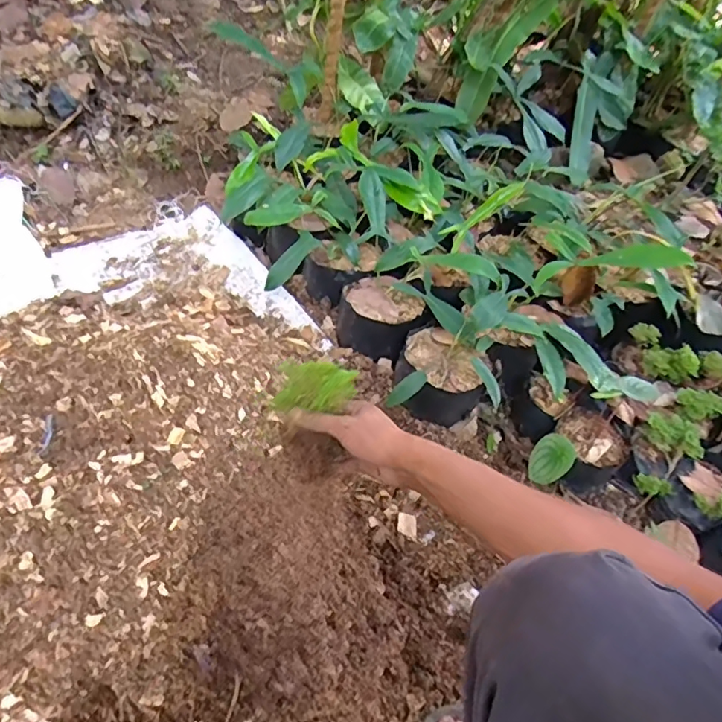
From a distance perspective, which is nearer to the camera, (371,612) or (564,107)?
(371,612)

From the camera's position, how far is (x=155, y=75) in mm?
1415

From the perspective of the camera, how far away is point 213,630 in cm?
62.8

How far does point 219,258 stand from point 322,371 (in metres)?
0.705

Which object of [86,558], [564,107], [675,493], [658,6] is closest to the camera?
[86,558]

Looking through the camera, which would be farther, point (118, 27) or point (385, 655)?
point (118, 27)

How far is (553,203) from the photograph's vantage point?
3.341ft

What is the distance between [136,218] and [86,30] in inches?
22.80

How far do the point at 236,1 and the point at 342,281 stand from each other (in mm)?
1236

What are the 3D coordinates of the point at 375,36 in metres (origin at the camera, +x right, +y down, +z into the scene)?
(0.031, -0.700, 1.130)

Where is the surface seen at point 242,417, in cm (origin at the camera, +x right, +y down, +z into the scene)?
(-17.7, 8.4, 77.9)

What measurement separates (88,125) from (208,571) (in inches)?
45.67

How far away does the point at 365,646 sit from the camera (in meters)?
0.660

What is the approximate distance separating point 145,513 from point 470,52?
127.8 centimetres

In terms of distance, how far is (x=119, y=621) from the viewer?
1.966 feet

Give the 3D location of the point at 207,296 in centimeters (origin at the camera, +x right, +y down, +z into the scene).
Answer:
(-32.8, -13.7, 111.6)

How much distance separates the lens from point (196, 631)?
24.54 inches

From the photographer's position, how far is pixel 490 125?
5.094ft

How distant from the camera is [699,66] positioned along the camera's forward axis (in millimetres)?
1471

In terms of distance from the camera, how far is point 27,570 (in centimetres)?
60.1

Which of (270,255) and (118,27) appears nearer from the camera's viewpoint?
(270,255)

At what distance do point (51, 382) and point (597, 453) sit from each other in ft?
2.702

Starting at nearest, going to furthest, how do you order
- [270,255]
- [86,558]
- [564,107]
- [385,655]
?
[86,558] → [385,655] → [270,255] → [564,107]
